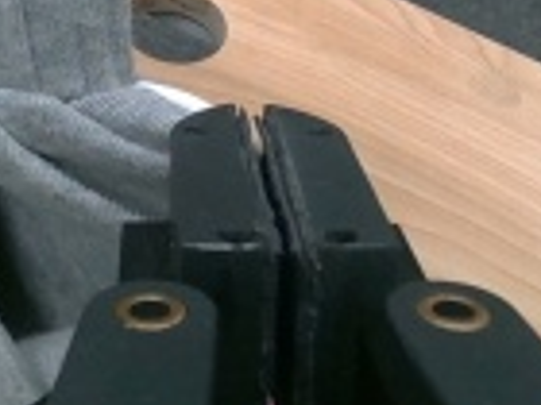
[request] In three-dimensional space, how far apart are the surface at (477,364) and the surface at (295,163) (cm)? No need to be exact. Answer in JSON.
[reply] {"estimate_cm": 3}
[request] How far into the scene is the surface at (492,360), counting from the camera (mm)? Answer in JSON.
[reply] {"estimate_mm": 67}
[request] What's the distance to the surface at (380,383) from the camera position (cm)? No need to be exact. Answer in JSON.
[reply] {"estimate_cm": 8}
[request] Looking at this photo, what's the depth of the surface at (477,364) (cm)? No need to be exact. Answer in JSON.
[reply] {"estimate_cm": 7}
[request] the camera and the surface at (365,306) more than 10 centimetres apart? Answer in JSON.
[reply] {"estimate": false}
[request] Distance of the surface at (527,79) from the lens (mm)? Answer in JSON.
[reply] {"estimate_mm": 417}
